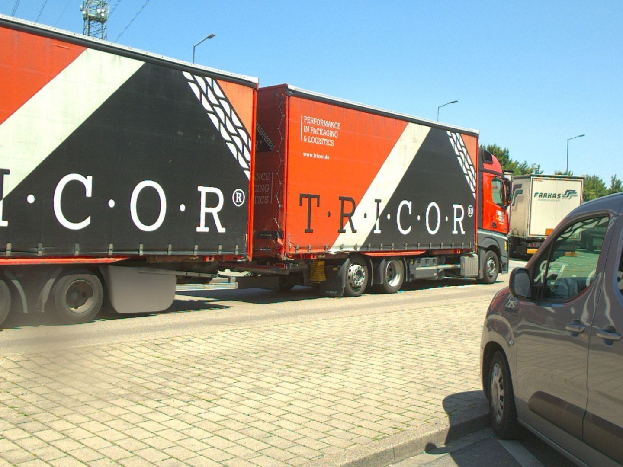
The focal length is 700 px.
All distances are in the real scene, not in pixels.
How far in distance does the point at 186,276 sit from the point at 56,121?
3.33m

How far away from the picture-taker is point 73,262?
32.5 ft

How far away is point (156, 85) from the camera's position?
11014 millimetres

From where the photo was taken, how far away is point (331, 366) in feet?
22.9

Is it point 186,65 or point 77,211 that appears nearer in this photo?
point 77,211

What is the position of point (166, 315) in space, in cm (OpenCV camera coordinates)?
(-234, 126, 1126)

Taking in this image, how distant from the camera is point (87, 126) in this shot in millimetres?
10056

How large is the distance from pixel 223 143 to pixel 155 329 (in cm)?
357

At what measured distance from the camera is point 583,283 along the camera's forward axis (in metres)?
4.51

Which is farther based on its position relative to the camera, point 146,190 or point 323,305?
point 323,305

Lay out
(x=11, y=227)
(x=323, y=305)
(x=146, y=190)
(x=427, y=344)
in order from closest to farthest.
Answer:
(x=427, y=344), (x=11, y=227), (x=146, y=190), (x=323, y=305)

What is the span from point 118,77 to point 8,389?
5923mm

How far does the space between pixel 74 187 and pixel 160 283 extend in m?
2.78

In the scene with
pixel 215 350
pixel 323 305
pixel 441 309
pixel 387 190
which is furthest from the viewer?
pixel 387 190

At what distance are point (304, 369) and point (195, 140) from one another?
5827 millimetres

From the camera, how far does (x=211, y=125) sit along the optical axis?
38.8ft

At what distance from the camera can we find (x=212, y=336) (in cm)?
840

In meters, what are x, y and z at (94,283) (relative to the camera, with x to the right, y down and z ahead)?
(-3.23, 0.70, 10.40)

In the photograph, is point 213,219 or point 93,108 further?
point 213,219

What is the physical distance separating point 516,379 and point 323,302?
874 centimetres

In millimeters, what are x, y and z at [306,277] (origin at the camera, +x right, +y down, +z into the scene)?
(-99, 870, 14588)

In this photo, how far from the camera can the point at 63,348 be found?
316 inches

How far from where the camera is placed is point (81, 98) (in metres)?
9.95
